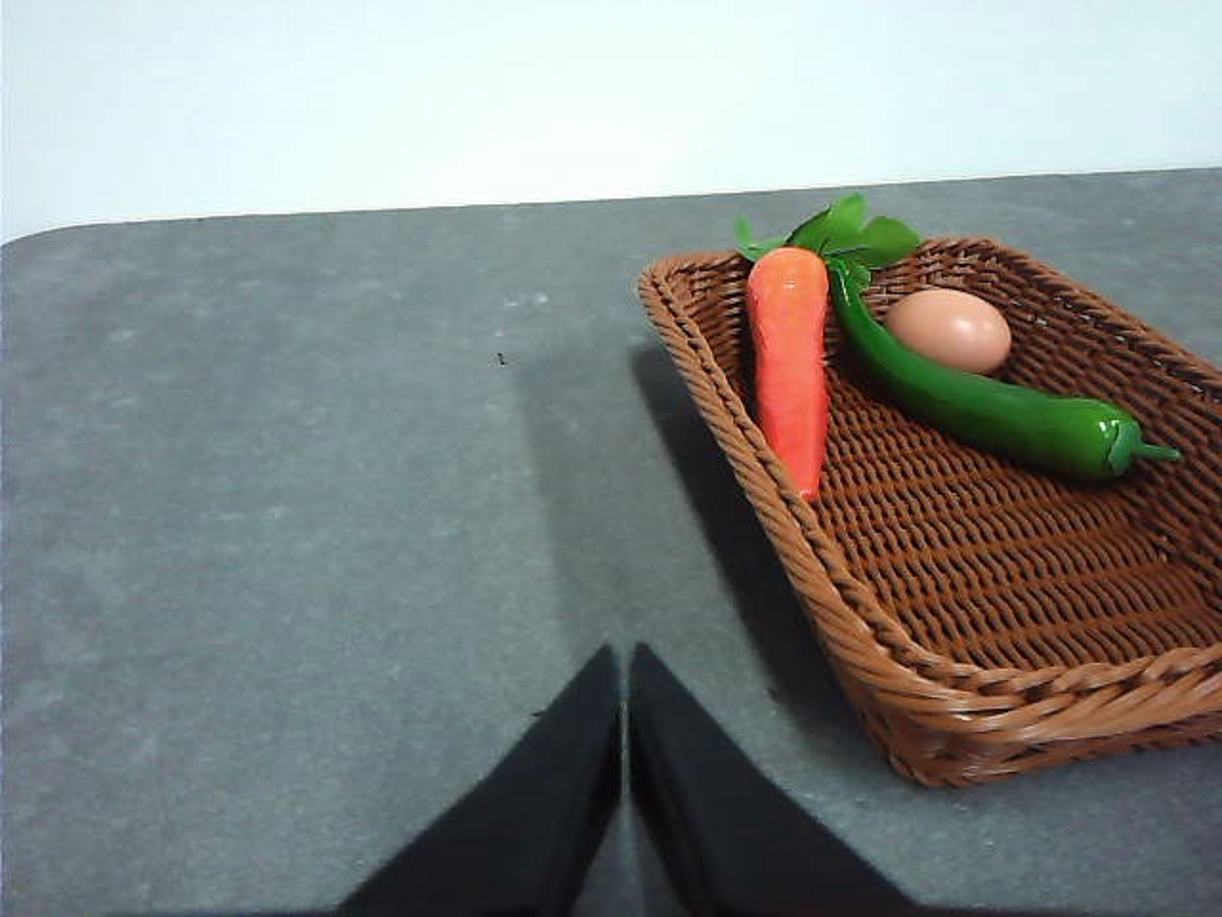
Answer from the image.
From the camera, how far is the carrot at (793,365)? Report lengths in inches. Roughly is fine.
14

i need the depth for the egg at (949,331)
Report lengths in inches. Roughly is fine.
16

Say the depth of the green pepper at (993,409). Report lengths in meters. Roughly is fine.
0.36

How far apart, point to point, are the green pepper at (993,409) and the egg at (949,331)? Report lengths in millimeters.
58

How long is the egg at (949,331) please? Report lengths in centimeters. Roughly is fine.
6

